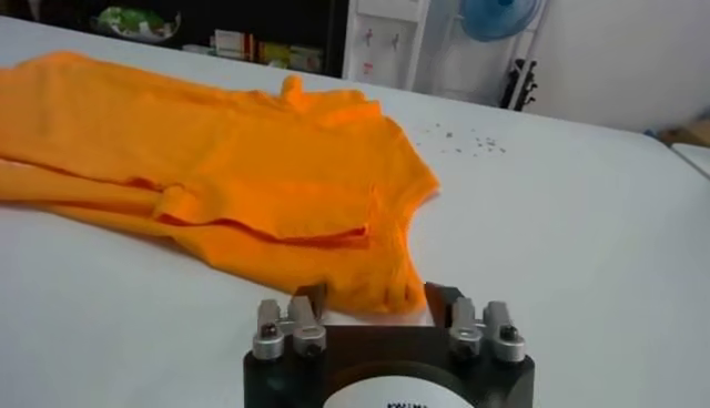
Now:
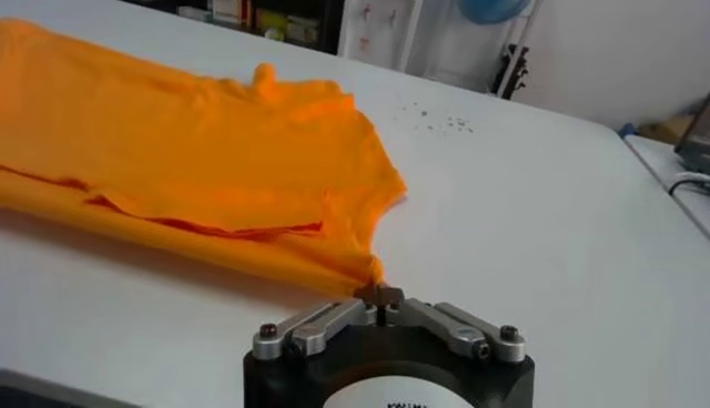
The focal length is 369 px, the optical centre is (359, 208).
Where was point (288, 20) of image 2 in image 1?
[291, 51]
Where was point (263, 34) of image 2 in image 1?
[268, 65]
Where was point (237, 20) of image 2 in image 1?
[241, 54]
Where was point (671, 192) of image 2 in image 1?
out of view
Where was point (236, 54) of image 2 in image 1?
[240, 84]
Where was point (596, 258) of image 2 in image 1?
[684, 296]
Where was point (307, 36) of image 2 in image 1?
[311, 64]
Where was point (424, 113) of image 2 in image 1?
[445, 134]
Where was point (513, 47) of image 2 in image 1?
[521, 61]
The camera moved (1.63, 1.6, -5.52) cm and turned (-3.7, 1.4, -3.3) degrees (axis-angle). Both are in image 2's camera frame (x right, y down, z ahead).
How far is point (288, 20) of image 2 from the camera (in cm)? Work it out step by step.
Same point in image 1: (291, 51)
Lens distortion: small
Corrected for the turn = (291, 51) rotated by (3.7, -1.4, 3.3) degrees = (290, 17)
Shift in y = 17 − 20 = -3 px, too small to triangulate
Estimated depth ≈ 172.5 cm
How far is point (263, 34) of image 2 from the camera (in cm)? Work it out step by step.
Same point in image 1: (268, 65)
Lens distortion: small
Corrected for the turn = (268, 65) rotated by (3.7, -1.4, 3.3) degrees = (265, 30)
Shift in y = 30 − 34 = -4 px, too small to triangulate
Estimated depth ≈ 172.8 cm
